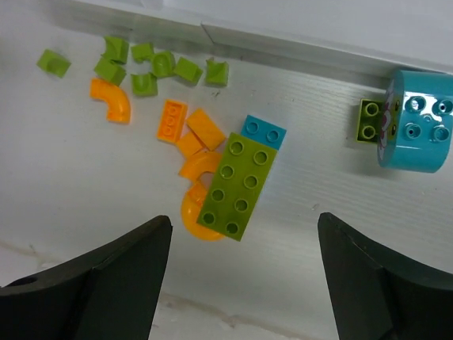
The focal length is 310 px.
1. Where would you grab the lime-green brick at column 51, row 63, its left or right side, to pull it in toward the middle of the image?
Right.
2. Shifting my gaze from the lime green brick at column 247, row 160 to the lime-green brick at column 51, row 63 in this shot, do my eyes move left or right?
Left.
